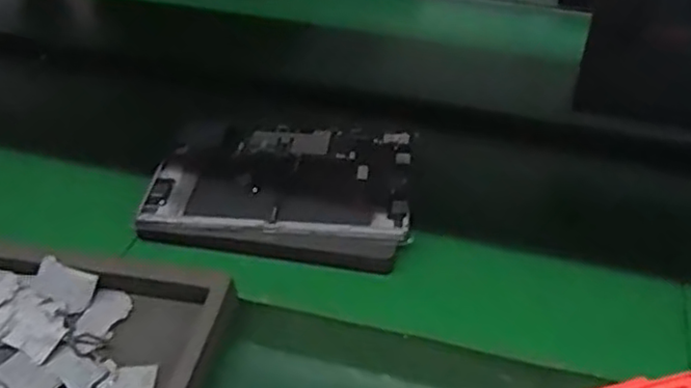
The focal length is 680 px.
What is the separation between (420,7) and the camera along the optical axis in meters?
1.054

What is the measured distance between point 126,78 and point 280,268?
431mm

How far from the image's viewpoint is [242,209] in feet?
2.123

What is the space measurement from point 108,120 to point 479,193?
49.0 cm

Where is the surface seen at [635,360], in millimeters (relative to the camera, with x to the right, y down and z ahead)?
(235, 135, 547)

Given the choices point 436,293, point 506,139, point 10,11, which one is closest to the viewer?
point 436,293

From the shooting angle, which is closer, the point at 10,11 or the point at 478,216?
the point at 478,216

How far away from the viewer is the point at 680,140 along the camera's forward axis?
28.67 inches

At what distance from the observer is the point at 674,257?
804mm

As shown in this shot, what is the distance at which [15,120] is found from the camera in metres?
0.891

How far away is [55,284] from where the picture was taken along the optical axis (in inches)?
22.43

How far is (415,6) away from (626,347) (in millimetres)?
663

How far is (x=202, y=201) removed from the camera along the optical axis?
0.659m

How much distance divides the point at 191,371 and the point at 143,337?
0.063m

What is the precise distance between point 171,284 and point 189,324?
37mm

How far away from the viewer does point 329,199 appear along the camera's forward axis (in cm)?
65.3

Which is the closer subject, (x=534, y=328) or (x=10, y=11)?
(x=534, y=328)

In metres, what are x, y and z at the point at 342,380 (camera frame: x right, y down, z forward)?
(-0.002, 0.142, 0.530)

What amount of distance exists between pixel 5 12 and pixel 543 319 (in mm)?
966

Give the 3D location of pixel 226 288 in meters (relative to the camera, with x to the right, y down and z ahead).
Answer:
(-0.094, 0.075, 0.551)

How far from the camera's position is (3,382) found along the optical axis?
1.701 ft

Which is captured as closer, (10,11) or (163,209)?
(163,209)

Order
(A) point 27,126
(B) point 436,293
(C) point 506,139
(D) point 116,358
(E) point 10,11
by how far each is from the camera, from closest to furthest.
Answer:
(D) point 116,358, (B) point 436,293, (C) point 506,139, (A) point 27,126, (E) point 10,11
